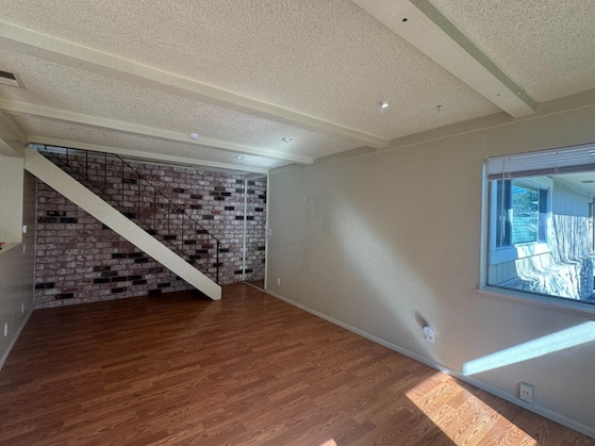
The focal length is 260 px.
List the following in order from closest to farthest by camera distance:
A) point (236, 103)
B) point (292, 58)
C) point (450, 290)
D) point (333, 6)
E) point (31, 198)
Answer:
point (333, 6), point (292, 58), point (236, 103), point (450, 290), point (31, 198)

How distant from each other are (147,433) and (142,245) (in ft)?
9.51

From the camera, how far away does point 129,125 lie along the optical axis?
2.59 meters

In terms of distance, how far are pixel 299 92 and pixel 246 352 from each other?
267 centimetres

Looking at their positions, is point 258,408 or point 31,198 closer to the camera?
point 258,408

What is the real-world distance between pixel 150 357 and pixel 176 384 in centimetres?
64

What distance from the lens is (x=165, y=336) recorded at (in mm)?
3206

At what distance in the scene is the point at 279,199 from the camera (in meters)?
5.08

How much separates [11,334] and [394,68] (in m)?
4.45

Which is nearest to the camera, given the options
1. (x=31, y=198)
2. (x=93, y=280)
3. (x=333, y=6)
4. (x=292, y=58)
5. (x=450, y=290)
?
(x=333, y=6)

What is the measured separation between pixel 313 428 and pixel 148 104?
9.38 feet

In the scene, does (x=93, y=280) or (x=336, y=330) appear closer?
(x=336, y=330)

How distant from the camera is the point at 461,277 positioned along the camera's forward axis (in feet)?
8.52

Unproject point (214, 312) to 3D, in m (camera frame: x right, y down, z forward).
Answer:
(-1.33, 1.42, 4.13)

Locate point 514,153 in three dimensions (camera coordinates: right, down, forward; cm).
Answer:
(178, -57, 228)

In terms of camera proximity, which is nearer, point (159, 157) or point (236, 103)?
point (236, 103)

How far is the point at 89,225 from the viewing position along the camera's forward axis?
4.29 metres

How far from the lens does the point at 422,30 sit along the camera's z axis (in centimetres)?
122

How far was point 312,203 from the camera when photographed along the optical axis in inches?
169

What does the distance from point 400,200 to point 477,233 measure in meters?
0.82

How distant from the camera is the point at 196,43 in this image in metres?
1.39

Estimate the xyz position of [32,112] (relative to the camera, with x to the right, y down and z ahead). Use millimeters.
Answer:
(-2320, -968, 2142)

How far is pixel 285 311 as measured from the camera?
14.3 ft
